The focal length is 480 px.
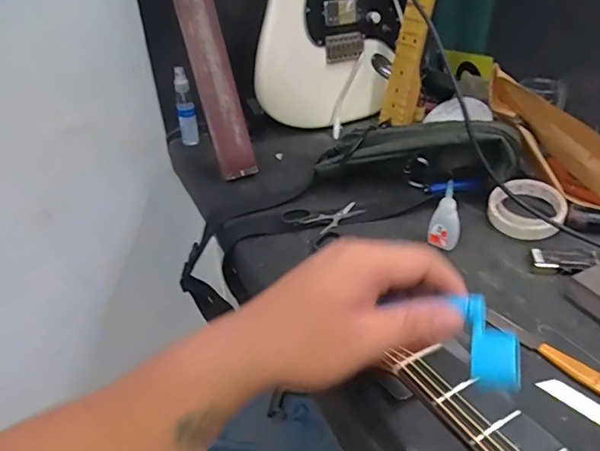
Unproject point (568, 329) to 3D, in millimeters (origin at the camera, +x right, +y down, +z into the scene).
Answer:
(263, 102, 471)

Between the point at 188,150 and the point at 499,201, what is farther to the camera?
the point at 188,150

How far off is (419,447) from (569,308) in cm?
23.2

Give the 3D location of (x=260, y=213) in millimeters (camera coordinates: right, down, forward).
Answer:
(-54, -16, 662)

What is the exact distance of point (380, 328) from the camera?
26.8 cm

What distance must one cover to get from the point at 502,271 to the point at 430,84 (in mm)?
500

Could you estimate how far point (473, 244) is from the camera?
0.587 meters

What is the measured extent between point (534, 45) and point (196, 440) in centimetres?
88.5

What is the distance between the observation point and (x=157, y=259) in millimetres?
1042

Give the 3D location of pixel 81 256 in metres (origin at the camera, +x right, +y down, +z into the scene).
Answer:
(-0.483, 0.068, 1.063)

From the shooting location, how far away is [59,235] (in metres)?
0.964

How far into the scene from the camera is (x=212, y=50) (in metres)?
0.671

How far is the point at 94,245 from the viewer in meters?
1.071

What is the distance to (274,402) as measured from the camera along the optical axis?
83.4 centimetres

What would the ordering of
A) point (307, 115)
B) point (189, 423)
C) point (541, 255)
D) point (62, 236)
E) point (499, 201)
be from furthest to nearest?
1. point (62, 236)
2. point (307, 115)
3. point (499, 201)
4. point (541, 255)
5. point (189, 423)

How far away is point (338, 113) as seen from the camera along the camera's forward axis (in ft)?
2.729

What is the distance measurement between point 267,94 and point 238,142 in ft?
0.343

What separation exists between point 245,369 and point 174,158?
0.640 m

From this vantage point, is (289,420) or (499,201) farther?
(289,420)

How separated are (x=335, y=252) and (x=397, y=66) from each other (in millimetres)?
591

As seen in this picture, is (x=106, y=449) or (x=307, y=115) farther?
(x=307, y=115)

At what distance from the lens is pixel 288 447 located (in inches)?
32.49

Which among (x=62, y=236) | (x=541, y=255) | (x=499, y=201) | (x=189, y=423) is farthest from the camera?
(x=62, y=236)
